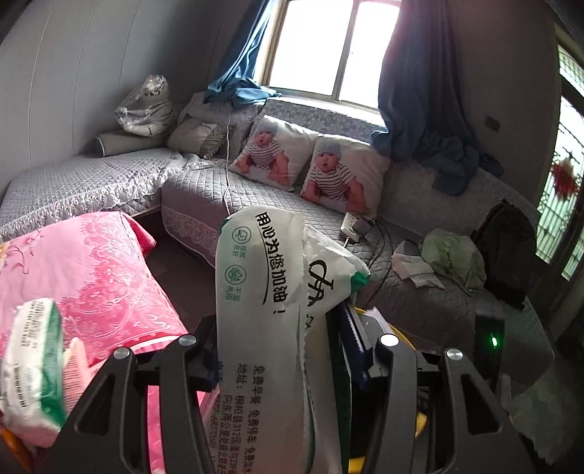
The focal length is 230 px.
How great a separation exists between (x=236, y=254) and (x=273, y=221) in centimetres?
2.0

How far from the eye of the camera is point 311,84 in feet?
5.270

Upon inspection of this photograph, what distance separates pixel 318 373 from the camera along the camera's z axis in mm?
85

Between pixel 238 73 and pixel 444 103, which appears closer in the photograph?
pixel 444 103

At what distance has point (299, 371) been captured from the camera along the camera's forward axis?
0.245ft

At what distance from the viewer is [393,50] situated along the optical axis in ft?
2.930

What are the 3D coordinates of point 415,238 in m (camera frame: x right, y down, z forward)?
(0.598, 0.008, 1.009)

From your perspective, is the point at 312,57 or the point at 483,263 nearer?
the point at 483,263

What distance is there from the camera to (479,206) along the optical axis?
0.899 meters

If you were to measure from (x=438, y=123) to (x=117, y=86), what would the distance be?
2.259 metres

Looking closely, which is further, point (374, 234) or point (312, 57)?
point (312, 57)

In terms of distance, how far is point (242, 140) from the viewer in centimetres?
140.1

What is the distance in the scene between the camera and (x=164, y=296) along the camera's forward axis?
13.32 inches

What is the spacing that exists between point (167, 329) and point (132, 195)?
2.971ft

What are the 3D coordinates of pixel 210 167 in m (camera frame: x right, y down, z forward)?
(-0.459, -0.391, 1.219)

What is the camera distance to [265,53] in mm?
1589

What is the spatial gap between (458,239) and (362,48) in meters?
1.561

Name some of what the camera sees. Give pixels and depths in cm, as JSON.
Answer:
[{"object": "white paper bag", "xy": [262, 293], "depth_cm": 8.1}, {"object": "green cloth", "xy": [453, 255], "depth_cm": 72.1}]
